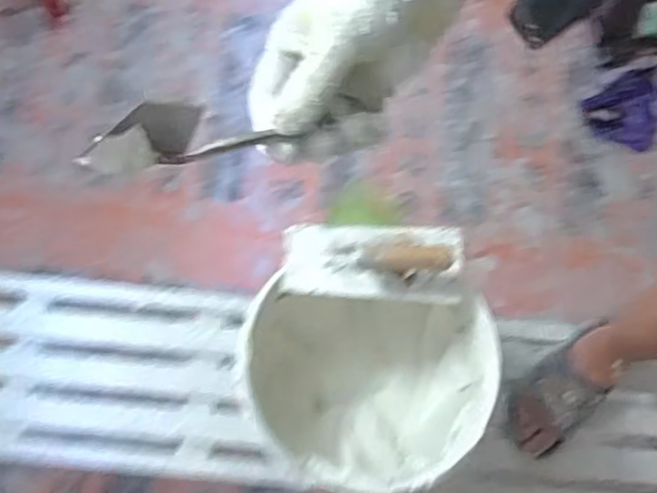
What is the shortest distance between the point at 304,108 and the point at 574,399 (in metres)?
0.87

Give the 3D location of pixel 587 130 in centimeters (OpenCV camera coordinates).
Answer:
(93.0, -41.5, 244.4)

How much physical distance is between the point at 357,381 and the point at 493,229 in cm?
145.5

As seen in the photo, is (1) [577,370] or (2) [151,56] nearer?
(1) [577,370]

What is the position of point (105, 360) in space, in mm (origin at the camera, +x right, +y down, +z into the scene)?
(-377, 193, 1135)

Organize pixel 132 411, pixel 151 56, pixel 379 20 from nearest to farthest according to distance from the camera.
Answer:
pixel 379 20, pixel 132 411, pixel 151 56

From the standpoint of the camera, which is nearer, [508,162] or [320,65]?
[320,65]

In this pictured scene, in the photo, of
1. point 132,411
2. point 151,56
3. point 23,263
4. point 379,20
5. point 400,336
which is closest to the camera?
point 379,20

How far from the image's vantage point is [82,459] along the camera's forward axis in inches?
43.35

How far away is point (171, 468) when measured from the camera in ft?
3.60

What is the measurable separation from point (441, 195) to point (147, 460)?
60.20 inches

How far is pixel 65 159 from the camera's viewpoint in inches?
91.05

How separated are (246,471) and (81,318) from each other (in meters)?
0.39

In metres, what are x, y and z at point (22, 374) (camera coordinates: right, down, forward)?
(-0.517, 0.216, 1.128)

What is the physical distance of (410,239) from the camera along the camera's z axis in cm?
81.0

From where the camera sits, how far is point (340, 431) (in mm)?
964

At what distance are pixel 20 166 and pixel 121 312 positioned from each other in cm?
137.7

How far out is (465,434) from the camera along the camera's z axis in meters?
0.81

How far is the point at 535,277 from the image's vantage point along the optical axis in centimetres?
226.0

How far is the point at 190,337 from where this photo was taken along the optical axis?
1151 mm

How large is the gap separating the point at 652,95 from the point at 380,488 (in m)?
2.18

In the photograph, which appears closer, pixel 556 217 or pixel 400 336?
pixel 400 336

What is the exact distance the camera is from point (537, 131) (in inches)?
96.12
